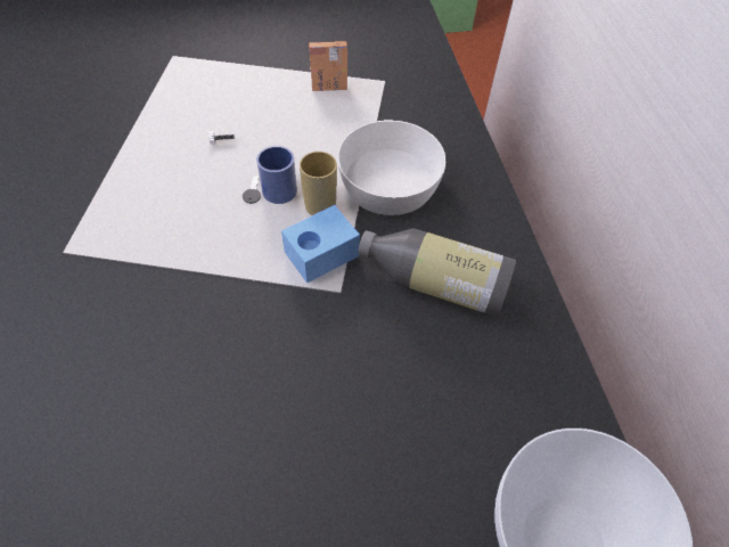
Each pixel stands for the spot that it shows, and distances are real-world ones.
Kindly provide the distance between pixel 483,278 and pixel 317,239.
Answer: 20.5 cm
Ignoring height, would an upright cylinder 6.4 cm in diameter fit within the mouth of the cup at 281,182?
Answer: no
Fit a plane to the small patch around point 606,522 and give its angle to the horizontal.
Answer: 42 degrees
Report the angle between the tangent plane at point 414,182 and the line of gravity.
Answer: 90 degrees
